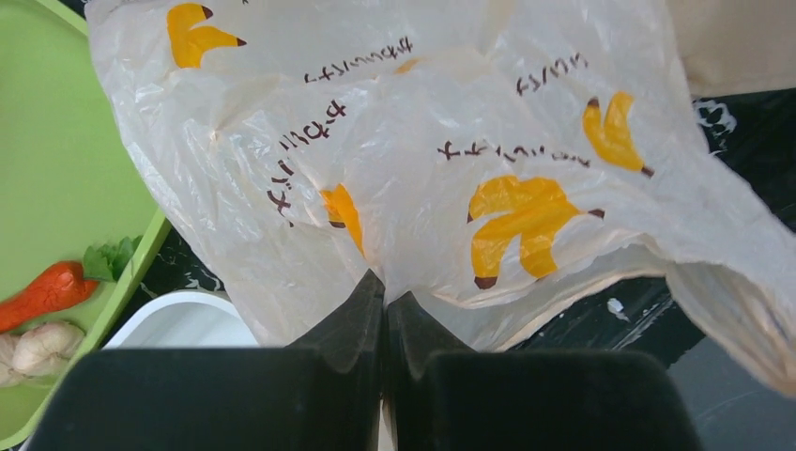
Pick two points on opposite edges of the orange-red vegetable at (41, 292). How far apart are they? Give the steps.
True size ≈ 3.2 cm
Opposite edges: (35, 279), (51, 311)
Apparent size = √((51 - 35)² + (311 - 279)²) = 36 px
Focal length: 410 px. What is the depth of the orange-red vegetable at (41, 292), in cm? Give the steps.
Depth = focal length × true size / apparent size = 410 × 3.2 / 36 = 36.4 cm
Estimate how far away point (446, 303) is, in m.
0.14
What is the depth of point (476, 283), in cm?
13.8
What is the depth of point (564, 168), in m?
0.16
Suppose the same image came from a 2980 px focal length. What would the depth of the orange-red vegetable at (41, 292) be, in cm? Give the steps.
Depth = focal length × true size / apparent size = 2980 × 3.2 / 36 = 264.9 cm
